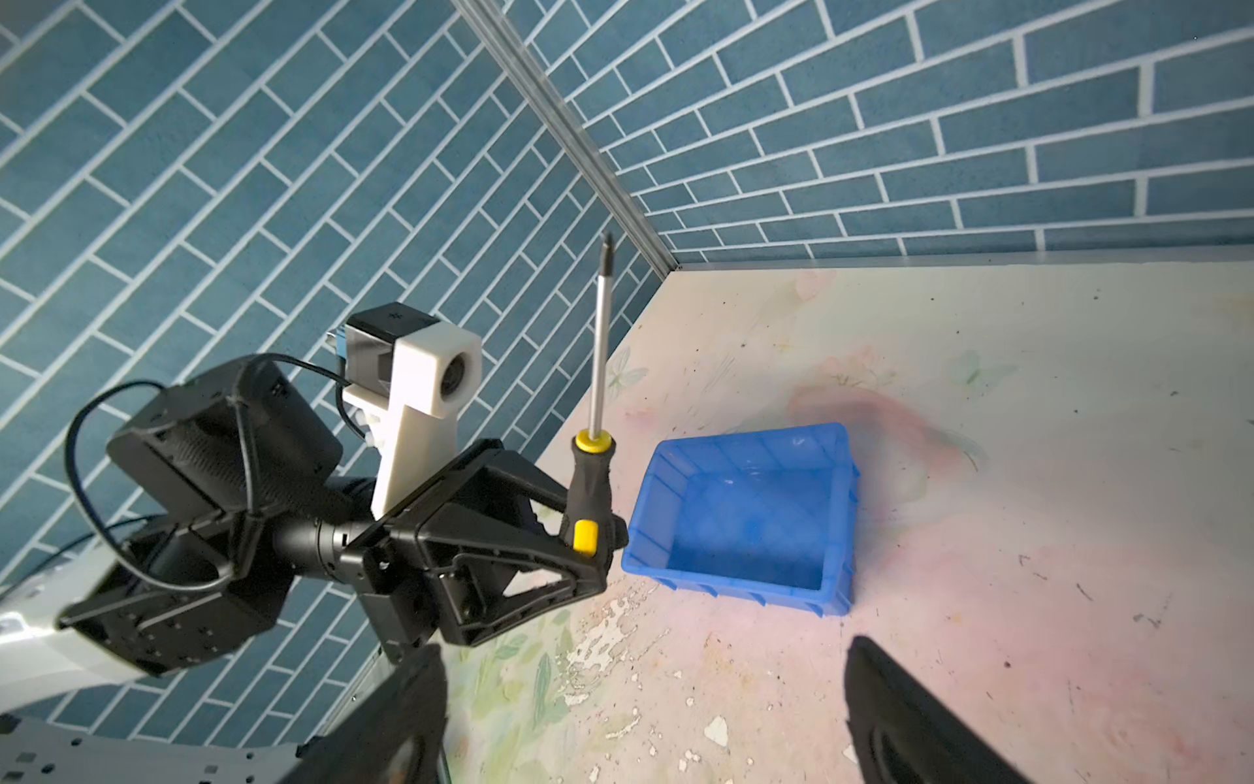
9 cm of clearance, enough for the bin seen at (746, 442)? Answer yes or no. No
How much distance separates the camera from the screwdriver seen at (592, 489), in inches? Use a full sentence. Along the camera's viewing axis, the screwdriver seen at (592, 489) is 8.0 in out.
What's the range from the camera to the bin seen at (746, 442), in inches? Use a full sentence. From the viewpoint of this photo, the bin seen at (746, 442) is 16.7 in away.
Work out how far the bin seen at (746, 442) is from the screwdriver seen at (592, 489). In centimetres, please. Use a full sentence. The actual distance between the bin seen at (746, 442) and the screwdriver seen at (592, 489) is close to 25.4 cm.
